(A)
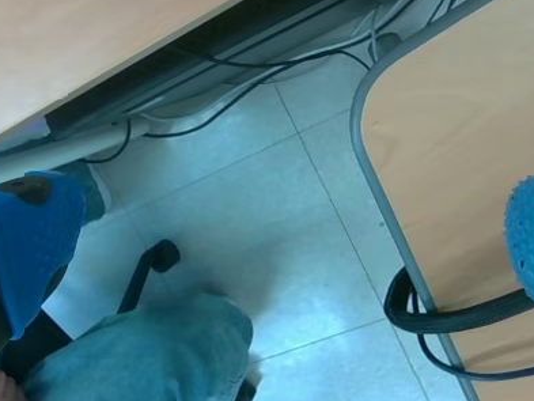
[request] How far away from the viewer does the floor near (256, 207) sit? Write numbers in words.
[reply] one thousand one hundred sixty millimetres
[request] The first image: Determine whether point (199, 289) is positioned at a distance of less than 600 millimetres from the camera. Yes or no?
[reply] no
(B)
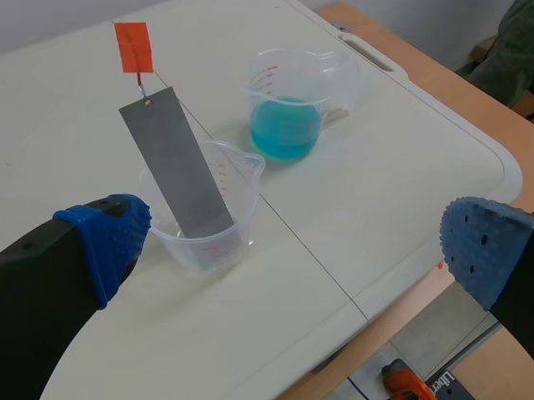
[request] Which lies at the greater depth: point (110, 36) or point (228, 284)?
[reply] point (110, 36)
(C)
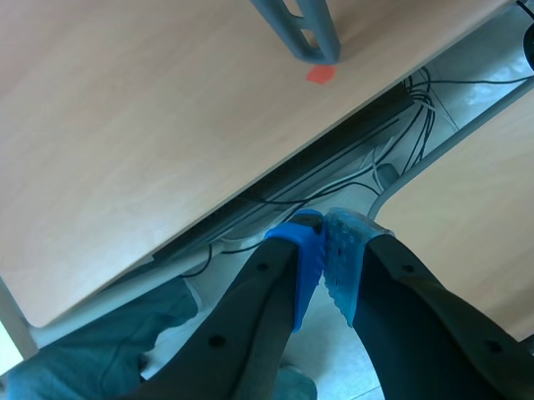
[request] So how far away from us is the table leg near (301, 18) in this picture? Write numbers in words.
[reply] two hundred seventy millimetres
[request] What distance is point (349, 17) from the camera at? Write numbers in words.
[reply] three hundred seventy millimetres
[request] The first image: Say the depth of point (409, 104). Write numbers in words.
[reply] three hundred fifty-four millimetres
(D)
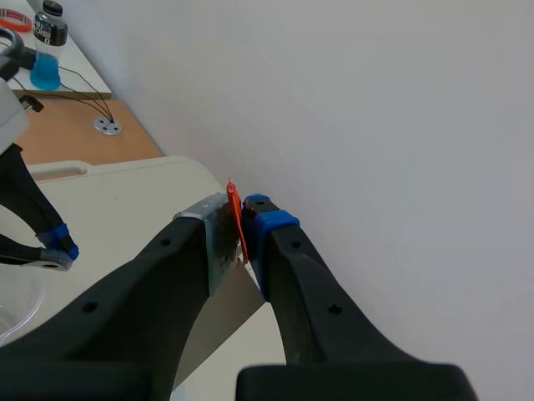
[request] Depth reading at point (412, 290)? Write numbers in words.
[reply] five hundred ninety-two millimetres
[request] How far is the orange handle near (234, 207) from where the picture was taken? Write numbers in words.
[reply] one hundred twenty-four millimetres
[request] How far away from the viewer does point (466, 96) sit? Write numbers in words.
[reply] four hundred eighty millimetres
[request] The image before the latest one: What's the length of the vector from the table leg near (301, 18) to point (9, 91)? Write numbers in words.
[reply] four hundred nine millimetres
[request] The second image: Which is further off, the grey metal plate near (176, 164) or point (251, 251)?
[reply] point (251, 251)
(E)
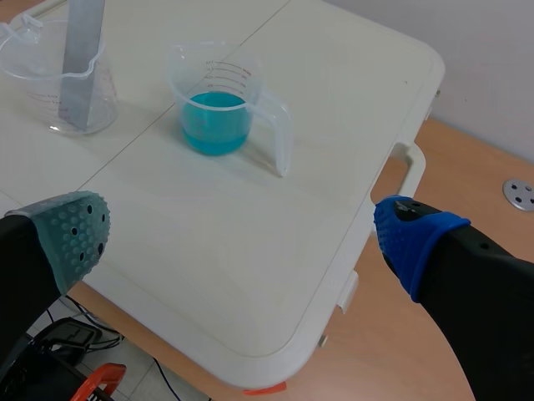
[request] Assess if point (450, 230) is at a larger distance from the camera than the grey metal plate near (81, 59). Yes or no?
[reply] no
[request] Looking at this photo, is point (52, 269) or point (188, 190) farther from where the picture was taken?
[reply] point (188, 190)
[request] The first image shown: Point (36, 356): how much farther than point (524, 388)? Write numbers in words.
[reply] four hundred fifty-two millimetres
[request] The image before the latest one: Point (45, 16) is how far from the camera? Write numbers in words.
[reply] seven hundred sixty-eight millimetres
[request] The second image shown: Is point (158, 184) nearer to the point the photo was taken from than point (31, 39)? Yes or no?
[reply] yes
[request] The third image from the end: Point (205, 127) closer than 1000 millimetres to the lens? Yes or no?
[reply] yes
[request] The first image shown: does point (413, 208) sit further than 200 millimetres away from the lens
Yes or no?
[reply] yes
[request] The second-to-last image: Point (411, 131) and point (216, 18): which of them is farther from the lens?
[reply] point (216, 18)
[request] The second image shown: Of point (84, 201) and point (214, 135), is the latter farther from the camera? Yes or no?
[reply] yes
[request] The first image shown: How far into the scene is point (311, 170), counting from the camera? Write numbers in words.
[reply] one thousand one hundred nineteen millimetres
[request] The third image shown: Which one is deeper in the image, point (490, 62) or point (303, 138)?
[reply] point (490, 62)
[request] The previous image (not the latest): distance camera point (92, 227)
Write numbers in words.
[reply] four hundred forty-nine millimetres
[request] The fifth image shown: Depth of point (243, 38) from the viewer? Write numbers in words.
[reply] four hundred sixty-three millimetres
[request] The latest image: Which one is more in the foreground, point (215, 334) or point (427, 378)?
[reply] point (215, 334)
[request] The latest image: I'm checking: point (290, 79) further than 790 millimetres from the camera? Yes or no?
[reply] no
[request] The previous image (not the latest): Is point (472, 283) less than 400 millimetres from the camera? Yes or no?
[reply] no
